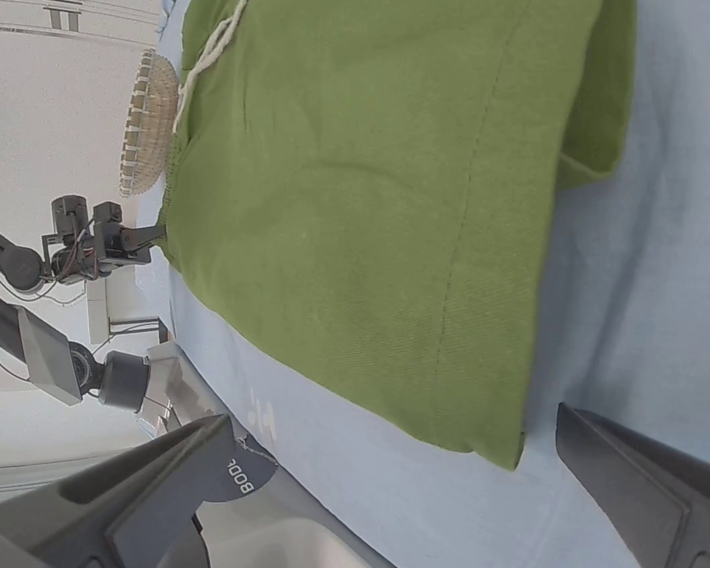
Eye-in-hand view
Quick one: the point at 443,431 nearer the lens than the point at 705,235?
a: Yes
b: No
Answer:
b
whats closer to the camera the point at 379,502 or the point at 194,50
a: the point at 379,502
b: the point at 194,50
Answer:
a
I need to know: is the point at 603,104 nearer the camera than the point at 309,40 is?
a: No
b: Yes
Answer:
b
Estimate the distance between the camera and the point at 64,251.
a: 42.9 cm
b: 28.7 cm
Answer:
a
The point at 705,235 from the point at 603,104, distance?
a: 2.2 cm
b: 1.2 cm
c: 4.2 cm
d: 0.6 cm
Answer:
c
Could you tell me how far apart the point at 64,251 and the point at 309,40 really are?
a: 48.9 cm
b: 74.6 cm
Answer:
a
